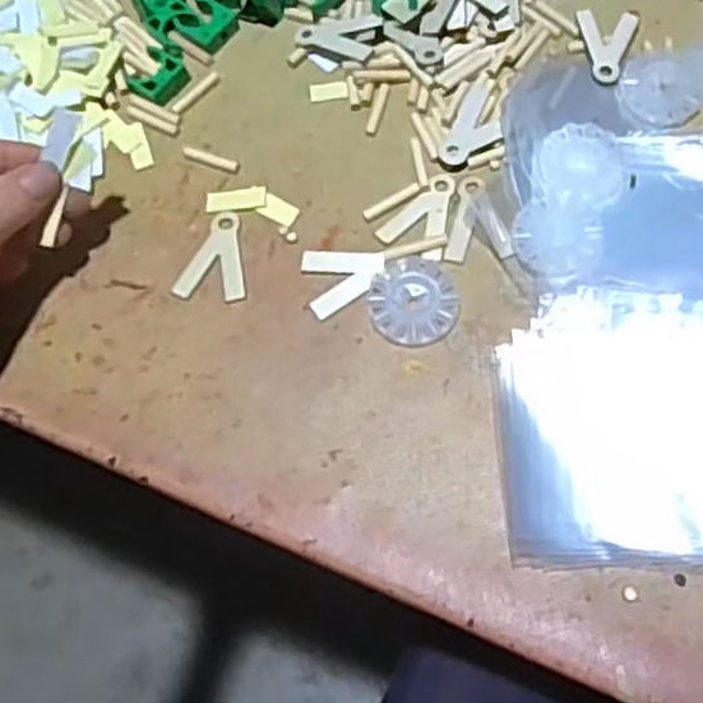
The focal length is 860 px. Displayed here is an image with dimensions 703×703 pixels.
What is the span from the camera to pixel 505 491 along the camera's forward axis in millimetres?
340

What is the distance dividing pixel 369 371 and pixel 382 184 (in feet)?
0.298

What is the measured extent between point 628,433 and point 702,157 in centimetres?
13.7

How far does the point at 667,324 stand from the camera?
13.80 inches

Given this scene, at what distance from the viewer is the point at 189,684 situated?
1024 mm

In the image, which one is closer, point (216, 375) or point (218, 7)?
point (216, 375)

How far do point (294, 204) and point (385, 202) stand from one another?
0.141 ft

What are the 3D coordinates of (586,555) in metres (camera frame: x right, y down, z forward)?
(0.090, 0.075, 0.331)

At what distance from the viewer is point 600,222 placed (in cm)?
36.9

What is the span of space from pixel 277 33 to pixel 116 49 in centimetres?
8.0

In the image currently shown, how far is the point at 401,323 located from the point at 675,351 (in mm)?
115

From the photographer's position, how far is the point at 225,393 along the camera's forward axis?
376mm

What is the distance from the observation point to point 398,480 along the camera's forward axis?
352mm

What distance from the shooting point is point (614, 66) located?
1.313 feet

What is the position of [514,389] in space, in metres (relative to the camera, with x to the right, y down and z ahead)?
(0.067, 0.014, 0.347)

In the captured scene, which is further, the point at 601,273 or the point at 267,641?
the point at 267,641

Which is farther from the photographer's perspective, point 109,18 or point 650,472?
point 109,18

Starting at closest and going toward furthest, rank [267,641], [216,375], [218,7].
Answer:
[216,375] → [218,7] → [267,641]

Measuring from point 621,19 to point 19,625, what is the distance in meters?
0.945

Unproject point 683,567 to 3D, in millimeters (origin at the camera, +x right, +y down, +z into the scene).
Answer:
(126, 80, 326)

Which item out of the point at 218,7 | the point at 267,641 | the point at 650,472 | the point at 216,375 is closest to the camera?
the point at 650,472

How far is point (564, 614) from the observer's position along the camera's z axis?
32.5cm

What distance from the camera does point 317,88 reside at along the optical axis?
16.64 inches
